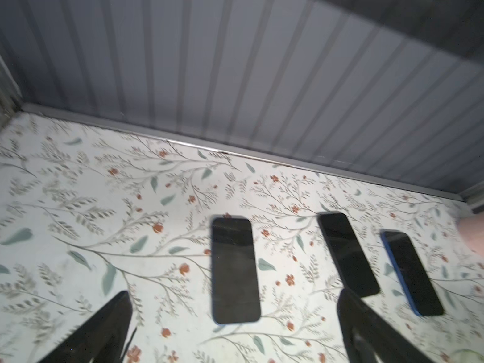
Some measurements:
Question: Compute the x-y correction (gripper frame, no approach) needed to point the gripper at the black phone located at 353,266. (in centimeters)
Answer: 22.1 to the right; 21.2 down

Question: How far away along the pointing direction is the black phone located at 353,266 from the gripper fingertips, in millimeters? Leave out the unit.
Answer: 211

